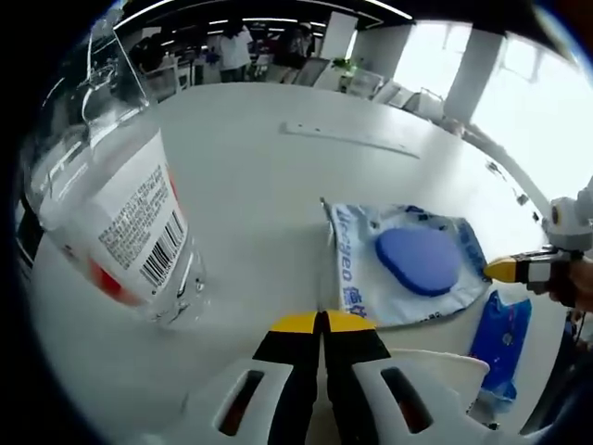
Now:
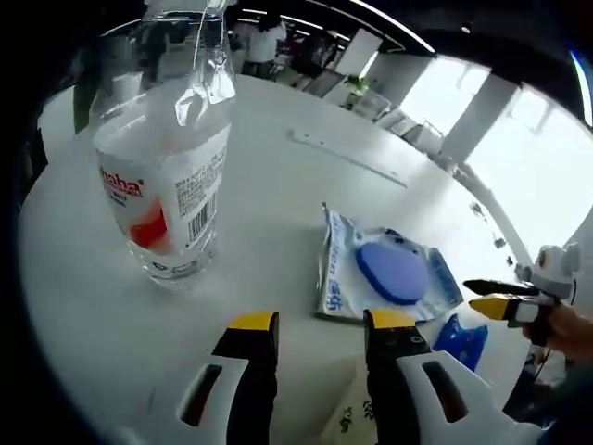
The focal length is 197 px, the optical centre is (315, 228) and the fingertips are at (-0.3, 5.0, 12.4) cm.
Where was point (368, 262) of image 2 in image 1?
[389, 254]
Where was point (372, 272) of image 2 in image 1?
[395, 264]
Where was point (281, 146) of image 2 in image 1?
[275, 144]
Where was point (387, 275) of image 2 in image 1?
[414, 264]
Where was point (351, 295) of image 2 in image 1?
[375, 299]
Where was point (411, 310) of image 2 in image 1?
[446, 298]
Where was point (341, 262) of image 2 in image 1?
[357, 262]
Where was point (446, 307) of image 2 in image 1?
[483, 286]
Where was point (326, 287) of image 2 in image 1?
[341, 299]
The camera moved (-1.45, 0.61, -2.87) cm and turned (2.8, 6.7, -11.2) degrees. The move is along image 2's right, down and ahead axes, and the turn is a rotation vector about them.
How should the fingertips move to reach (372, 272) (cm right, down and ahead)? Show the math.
Match in image 1: (395, 264)
Lens distortion: too large to triangulate
Estimated depth ≈ 18.6 cm
Right of the camera ≈ 5.6 cm
Down from the camera ≈ 4.3 cm
Offset = (right, down, depth) − fingertips = (5.6, 4.3, 18.6) − (-0.3, 5.0, 12.4) = (5.9, -0.7, 6.2) cm
Would the fingertips close on that exact spot? no
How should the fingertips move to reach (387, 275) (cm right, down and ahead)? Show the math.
Match in image 1: (414, 264)
Lens distortion: too large to triangulate
Estimated depth ≈ 19.2 cm
Right of the camera ≈ 7.5 cm
Down from the camera ≈ 4.9 cm
Offset = (right, down, depth) − fingertips = (7.5, 4.9, 19.2) − (-0.3, 5.0, 12.4) = (7.8, -0.1, 6.8) cm
Would the fingertips close on that exact spot? no
